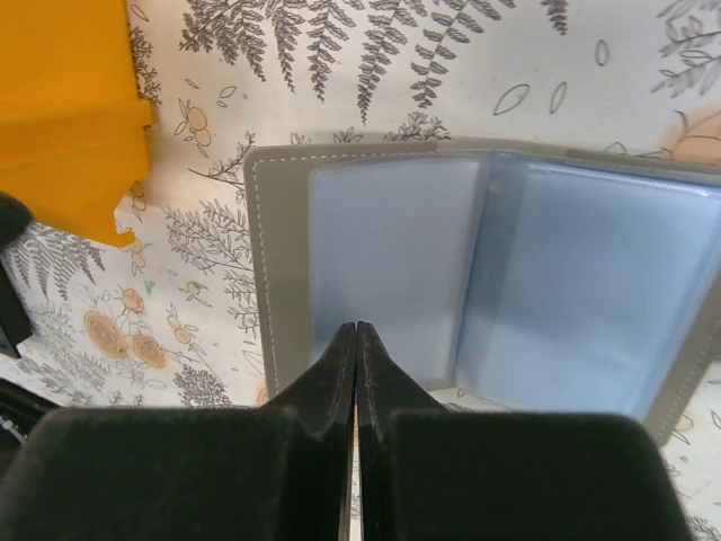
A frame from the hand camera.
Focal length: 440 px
Query: If I'm looking through this camera, how far away is the spot at x=655, y=362? Reply in plain English.
Result: From the viewpoint of this photo, the spot at x=655, y=362 is 14.9 cm away.
Query: Between the spot at x=215, y=87 and the spot at x=190, y=274, which is further from where the shot was taken? Reply in plain English.
Result: Of the two, the spot at x=190, y=274 and the spot at x=215, y=87, the farther is the spot at x=190, y=274.
Query: What distance separates the spot at x=147, y=70 from the camera? Reply in plain English.
Result: The depth of the spot at x=147, y=70 is 18.8 cm.
Query: Find which of the spot at x=658, y=303 and the spot at x=312, y=401 lies farther from the camera. Reply in plain English.
Result: Out of the spot at x=658, y=303 and the spot at x=312, y=401, the one further from the camera is the spot at x=658, y=303.
Query: Could you estimate how far the spot at x=623, y=212 is from the camera? Reply in plain English.
Result: Seen from the camera, the spot at x=623, y=212 lies at a depth of 13.0 cm.
